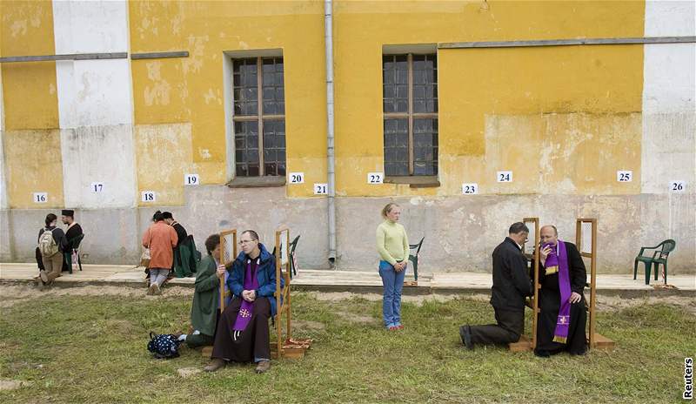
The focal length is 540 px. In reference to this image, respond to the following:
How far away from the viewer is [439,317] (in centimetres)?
818

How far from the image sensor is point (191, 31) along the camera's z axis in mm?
11672

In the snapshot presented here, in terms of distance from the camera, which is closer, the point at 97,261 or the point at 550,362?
the point at 550,362

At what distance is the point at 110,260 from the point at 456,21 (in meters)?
9.18

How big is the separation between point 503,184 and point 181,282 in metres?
6.78

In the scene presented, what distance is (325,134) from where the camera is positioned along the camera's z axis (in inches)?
452

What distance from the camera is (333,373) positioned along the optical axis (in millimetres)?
5852

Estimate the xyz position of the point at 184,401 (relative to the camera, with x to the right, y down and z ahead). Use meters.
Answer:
(-1.58, 1.92, 5.17)

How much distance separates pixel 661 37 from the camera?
10.8 m

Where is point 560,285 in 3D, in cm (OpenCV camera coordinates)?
(248, 97, 625)

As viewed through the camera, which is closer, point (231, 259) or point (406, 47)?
point (231, 259)

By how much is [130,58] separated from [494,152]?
8162 millimetres

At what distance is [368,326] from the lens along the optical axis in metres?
7.72

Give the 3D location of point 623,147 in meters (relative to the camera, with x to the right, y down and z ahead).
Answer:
(5.62, -1.11, 10.96)

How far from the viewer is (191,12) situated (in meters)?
11.7

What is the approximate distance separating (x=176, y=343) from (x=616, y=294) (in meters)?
7.34

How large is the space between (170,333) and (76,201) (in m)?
6.06

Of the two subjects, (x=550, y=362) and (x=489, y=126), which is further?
(x=489, y=126)

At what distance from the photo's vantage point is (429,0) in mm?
11203

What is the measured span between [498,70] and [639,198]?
3.90 meters

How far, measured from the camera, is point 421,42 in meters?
11.2
